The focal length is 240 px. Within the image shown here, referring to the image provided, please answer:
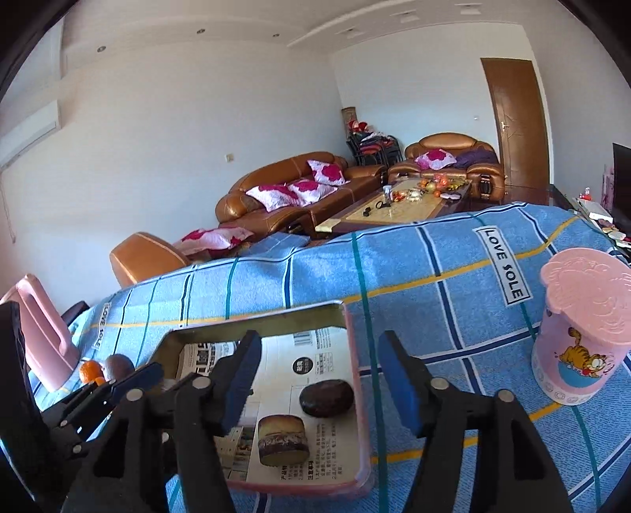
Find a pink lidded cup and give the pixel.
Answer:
(580, 328)

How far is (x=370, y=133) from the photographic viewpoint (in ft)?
10.83

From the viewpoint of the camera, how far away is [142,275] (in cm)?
89.4

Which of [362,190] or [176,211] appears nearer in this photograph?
[176,211]

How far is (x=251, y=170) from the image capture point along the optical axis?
2.62m

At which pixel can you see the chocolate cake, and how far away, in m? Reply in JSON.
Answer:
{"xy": [326, 398], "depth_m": 0.149}

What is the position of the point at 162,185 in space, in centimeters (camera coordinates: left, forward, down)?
(150.2, 188.2, -83.1)

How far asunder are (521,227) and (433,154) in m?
3.17

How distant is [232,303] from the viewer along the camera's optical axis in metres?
0.27

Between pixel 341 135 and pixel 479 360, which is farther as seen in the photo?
pixel 341 135

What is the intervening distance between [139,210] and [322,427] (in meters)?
2.41

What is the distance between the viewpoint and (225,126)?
224.9 cm

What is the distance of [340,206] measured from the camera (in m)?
2.37

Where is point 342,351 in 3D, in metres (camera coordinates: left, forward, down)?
(-0.021, 0.209, 0.071)

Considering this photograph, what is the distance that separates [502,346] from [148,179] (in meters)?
2.56

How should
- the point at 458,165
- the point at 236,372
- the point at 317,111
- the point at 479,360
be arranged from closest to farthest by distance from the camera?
the point at 236,372, the point at 479,360, the point at 458,165, the point at 317,111

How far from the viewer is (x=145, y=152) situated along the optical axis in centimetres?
166.1

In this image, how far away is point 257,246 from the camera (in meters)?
1.44

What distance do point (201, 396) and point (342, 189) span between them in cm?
269.9
